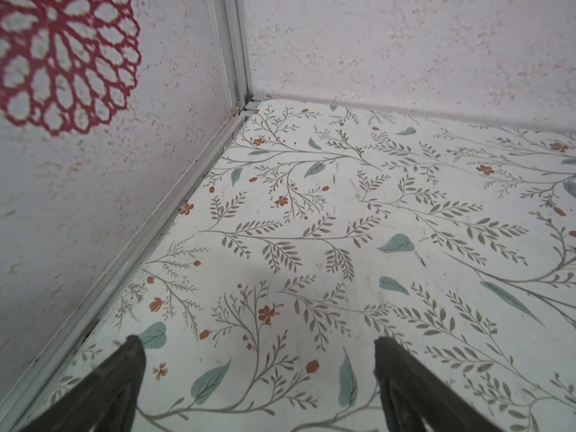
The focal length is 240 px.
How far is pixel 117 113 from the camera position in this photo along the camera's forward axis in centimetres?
24.4

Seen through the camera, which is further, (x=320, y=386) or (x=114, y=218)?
(x=114, y=218)

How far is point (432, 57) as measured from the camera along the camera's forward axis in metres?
0.339

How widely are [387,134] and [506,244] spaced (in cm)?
16.9

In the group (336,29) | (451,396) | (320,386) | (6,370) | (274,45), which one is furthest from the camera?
(274,45)

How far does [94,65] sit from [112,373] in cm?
26.6

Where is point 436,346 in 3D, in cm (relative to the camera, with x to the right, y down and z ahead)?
(10.4, 8.7, 18.4)

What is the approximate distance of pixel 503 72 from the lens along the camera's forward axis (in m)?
0.332

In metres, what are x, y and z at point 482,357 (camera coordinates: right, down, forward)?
(0.131, 0.090, 0.180)

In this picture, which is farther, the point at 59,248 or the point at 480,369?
the point at 59,248

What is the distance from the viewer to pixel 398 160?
0.300 m

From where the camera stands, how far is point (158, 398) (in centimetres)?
16.3

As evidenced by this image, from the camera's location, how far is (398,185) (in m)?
0.277

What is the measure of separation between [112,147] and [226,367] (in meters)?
0.240

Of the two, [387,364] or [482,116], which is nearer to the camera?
[387,364]

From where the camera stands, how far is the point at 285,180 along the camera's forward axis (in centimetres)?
28.6

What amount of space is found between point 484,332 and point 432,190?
5.15 inches

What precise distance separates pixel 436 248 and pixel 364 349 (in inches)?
4.32

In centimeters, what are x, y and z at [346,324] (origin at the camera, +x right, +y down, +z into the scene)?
(4.4, 7.8, 19.2)

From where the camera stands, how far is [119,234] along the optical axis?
27.8cm

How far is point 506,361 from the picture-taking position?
0.587 ft

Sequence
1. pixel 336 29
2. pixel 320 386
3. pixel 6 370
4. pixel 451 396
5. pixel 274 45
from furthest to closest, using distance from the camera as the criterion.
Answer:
1. pixel 274 45
2. pixel 336 29
3. pixel 6 370
4. pixel 320 386
5. pixel 451 396

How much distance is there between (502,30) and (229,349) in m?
0.431
